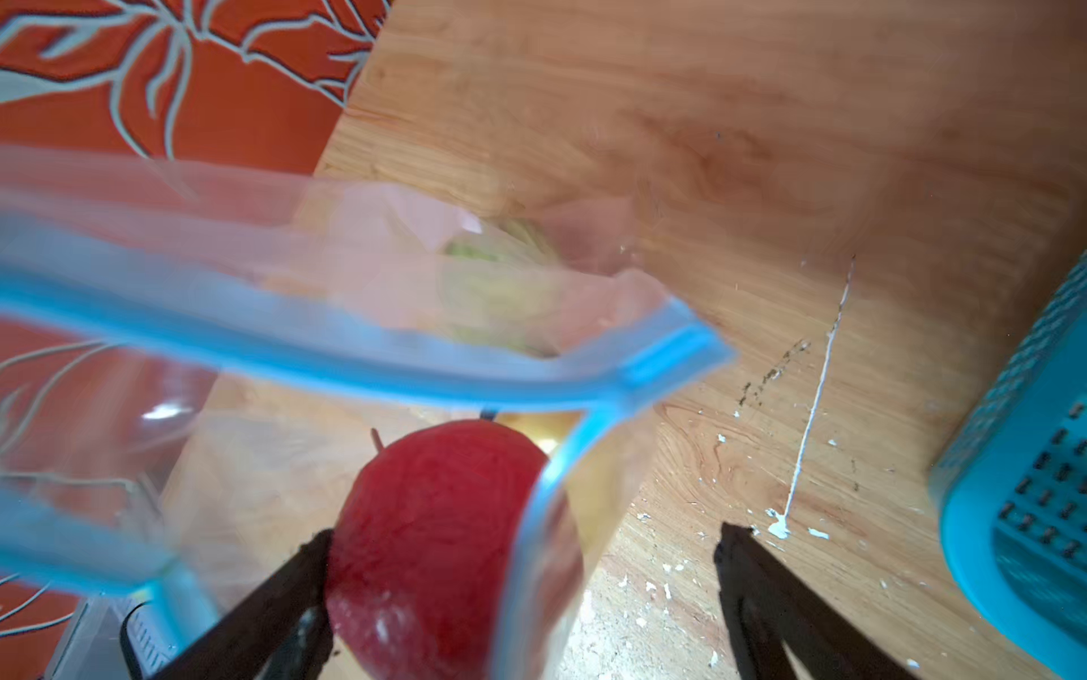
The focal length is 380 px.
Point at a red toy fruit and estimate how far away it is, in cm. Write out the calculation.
Position in the image: (439, 497)
Opposite edges: (337, 523), (505, 571)
Span in the image = sqrt((505 - 337)^2 + (571 - 523)^2) = 175 px
True span: about 4.0 cm
Depth = focal length * true span / span in the image = 380 * 4.0 / 175 = 8.7 cm
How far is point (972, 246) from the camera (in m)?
0.23
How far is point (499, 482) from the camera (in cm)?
9.1
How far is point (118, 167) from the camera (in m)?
0.37
